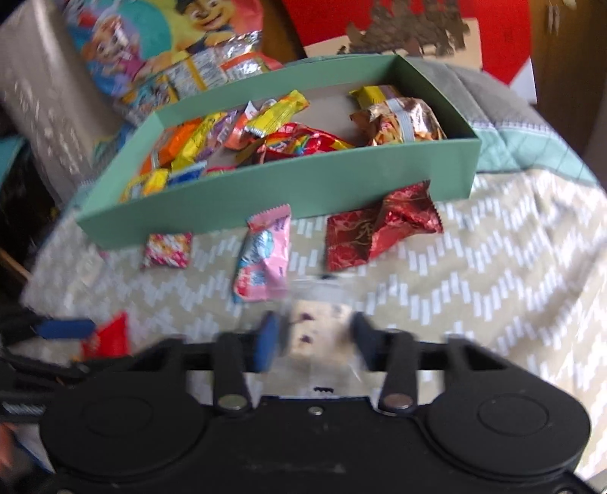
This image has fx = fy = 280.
Q1. From this photo, how wide is the pink packet seen at <264, 259>? Use cm. Write numbers in words.
A1. Three centimetres

Q2. Measure the pink packet seen at <264, 259> to the green box seen at <340, 181>, straight line. Use cm. Write numbers in words.
A2. Eight centimetres

Q3. the depth at the green box? Use cm. Write numbers in words.
A3. Twenty centimetres

